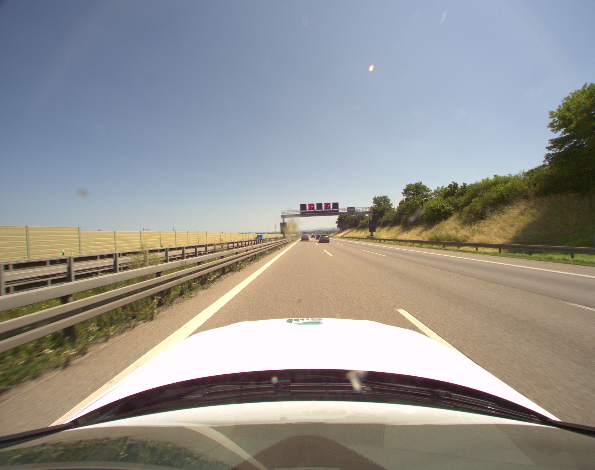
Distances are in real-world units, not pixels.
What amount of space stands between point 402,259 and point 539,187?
19.8m

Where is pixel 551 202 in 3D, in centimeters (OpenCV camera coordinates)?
(2130, -264, 1898)

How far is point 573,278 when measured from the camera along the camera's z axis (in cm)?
700

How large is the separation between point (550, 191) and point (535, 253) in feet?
34.4

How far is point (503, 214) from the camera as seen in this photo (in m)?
22.6

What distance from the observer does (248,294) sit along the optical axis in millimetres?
5670

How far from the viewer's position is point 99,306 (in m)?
3.36

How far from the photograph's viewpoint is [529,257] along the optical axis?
12.3 m

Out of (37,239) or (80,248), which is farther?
(80,248)

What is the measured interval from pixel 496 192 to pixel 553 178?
5797 millimetres

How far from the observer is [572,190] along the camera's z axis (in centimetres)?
1774

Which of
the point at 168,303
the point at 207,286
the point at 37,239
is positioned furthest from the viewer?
the point at 37,239

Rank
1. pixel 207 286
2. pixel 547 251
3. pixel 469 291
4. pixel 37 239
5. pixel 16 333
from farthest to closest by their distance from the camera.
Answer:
pixel 37 239, pixel 547 251, pixel 207 286, pixel 469 291, pixel 16 333

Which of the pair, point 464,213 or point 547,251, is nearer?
point 547,251

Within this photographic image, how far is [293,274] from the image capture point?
8.44m

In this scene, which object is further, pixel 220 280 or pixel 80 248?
pixel 80 248

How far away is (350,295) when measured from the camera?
5.44 metres

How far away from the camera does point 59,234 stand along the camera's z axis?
25.2 metres

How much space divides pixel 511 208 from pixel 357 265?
22496 mm

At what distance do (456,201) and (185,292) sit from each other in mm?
37851

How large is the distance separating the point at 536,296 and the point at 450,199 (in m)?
33.6

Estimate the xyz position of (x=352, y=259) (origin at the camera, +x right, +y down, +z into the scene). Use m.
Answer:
(3.05, 1.50, 13.31)

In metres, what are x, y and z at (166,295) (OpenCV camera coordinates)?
(-2.95, 1.32, 4.86)
